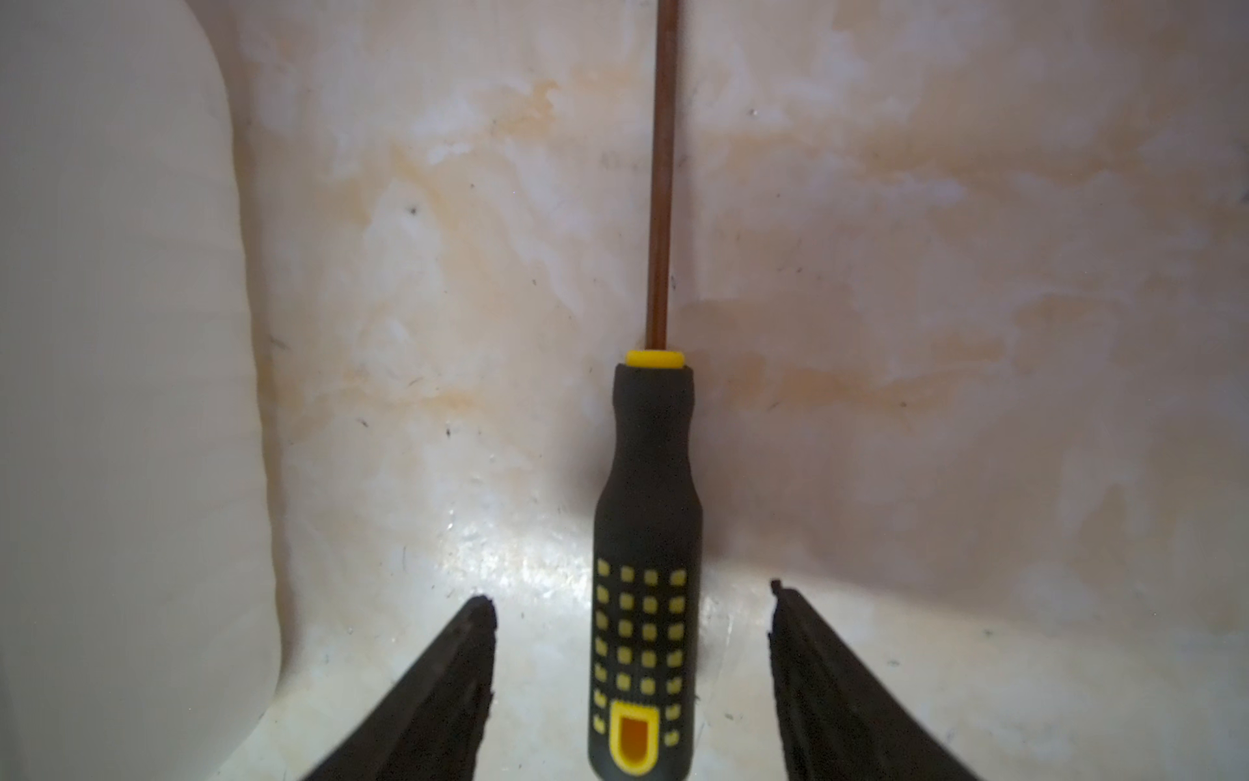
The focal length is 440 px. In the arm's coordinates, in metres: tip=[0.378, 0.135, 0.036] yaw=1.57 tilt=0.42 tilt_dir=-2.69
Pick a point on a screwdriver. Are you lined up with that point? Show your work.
Screwdriver: at (646, 541)
Spot straight below the gripper: (623, 637)
Offset right in the image ≈ 0.005 m
Offset up in the image ≈ 0.020 m
Image right, in the arm's axes = (cos(yaw), sin(yaw)) = (cos(1.57), sin(1.57)) = (0.001, 1.000)
Image up, in the arm's axes = (-sin(yaw), cos(yaw)) = (-1.000, 0.001)
Move = offset right × image right + offset up × image up = 0.005 × (0.001, 1.000) + 0.020 × (-1.000, 0.001) = (-0.020, 0.005) m
Goal = tip + move = (0.378, 0.135) + (-0.020, 0.005) = (0.358, 0.140) m
Distance to move = √((-0.020)² + 0.005²) = 0.021 m
Lined up (within 0.02 m)? 0.021 ≥ 0.02, so no
